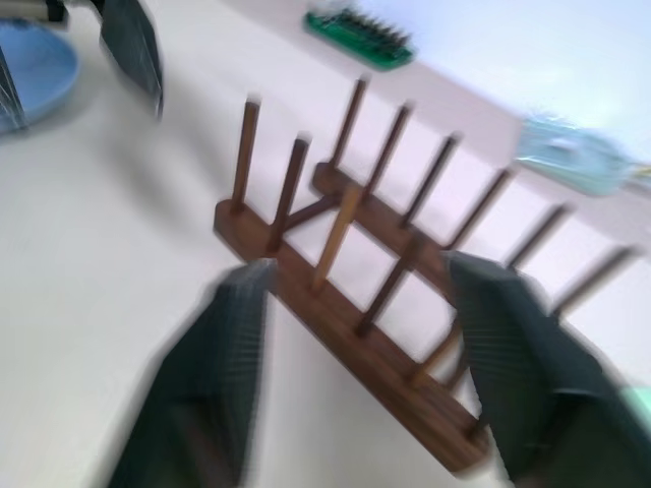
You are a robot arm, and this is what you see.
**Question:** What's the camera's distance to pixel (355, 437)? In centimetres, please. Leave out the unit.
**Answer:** 20.3

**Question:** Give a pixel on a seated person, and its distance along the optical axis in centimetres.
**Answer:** not in frame

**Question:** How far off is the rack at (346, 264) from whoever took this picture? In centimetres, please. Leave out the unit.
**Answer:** 28.2

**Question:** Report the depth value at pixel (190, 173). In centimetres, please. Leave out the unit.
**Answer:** 30.5

